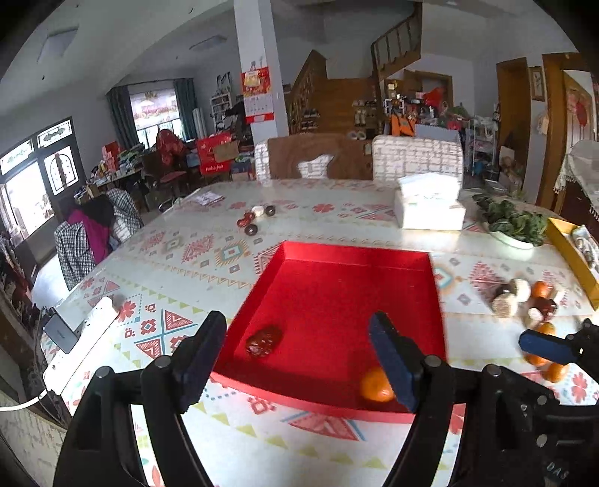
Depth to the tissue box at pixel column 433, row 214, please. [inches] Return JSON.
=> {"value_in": 15.2}
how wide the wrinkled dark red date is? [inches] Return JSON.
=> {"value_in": 1.1}
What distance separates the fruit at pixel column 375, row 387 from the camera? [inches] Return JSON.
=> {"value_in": 6.6}
